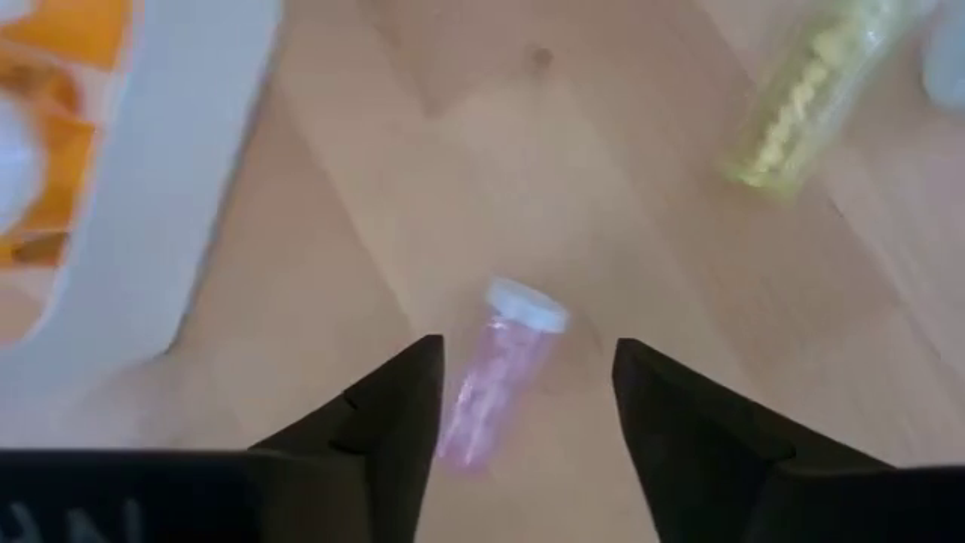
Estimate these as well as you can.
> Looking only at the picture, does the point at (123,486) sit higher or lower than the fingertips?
In the picture, the point at (123,486) appears lower than the fingertips.
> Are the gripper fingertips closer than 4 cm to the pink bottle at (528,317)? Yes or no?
No.
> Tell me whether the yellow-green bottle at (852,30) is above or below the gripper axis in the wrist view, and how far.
Just 7.3 cm up.
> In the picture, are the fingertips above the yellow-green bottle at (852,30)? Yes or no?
No.
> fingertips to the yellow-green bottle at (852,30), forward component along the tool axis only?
I'd say 4.8 cm.
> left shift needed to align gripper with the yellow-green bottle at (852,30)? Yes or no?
No.
